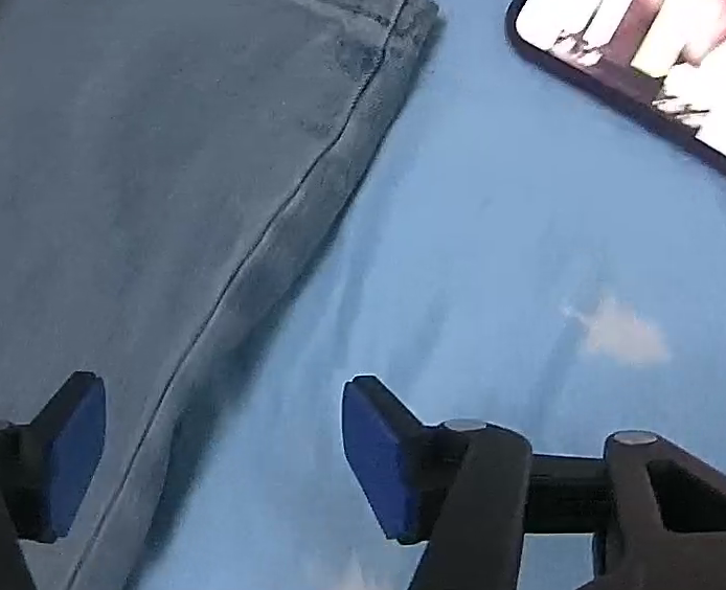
camera to the point at (243, 536) distance pls
Give it in centimetres. Answer: Depth: 25.7 cm.
How far is the point at (190, 149) from where the picture was taken? Give it in centimetres. Answer: I'd estimate 26.6 cm.
Calculate the distance from the point at (243, 536) to the point at (460, 103). Give it in centimetres. Answer: 16.2 cm or so.
Say the depth of the point at (160, 122). Give it in centimetres. Answer: 27.0 cm from the camera.
